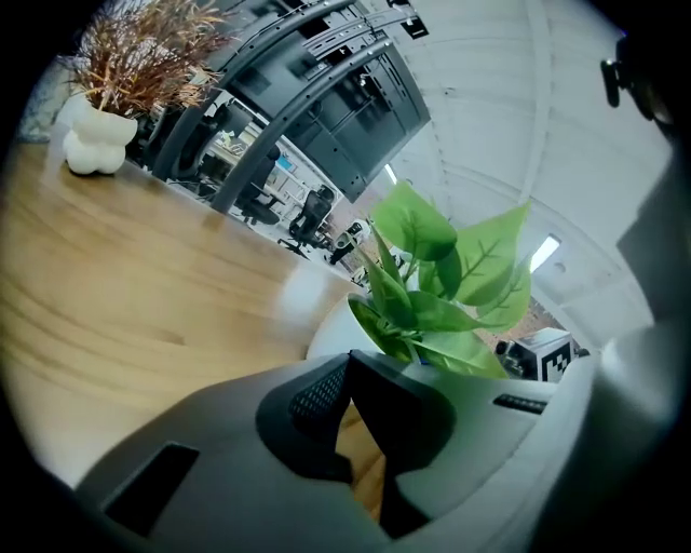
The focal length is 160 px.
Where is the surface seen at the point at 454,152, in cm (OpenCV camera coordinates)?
(163.6, -187.2, 187.4)

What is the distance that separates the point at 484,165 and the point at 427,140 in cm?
91.7

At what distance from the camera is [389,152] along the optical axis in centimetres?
65.0

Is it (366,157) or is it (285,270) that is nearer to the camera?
(285,270)

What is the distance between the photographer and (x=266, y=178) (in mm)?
1635

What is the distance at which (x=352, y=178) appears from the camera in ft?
2.023

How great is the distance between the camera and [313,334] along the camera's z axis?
0.208m

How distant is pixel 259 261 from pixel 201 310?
0.494 feet

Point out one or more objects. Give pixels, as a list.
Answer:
- white flower pot [329, 331]

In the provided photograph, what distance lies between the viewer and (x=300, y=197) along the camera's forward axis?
8.829 feet

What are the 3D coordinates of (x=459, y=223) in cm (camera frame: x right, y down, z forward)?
(254.9, -119.1, 317.4)

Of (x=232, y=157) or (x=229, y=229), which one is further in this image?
(x=232, y=157)

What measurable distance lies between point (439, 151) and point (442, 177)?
0.512 meters

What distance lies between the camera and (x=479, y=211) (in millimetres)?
2415

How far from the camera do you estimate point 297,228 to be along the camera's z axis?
2118mm

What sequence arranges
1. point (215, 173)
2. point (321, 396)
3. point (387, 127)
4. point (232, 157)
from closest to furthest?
point (321, 396)
point (387, 127)
point (232, 157)
point (215, 173)

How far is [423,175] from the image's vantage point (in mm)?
2751

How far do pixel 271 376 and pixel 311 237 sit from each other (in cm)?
223.8
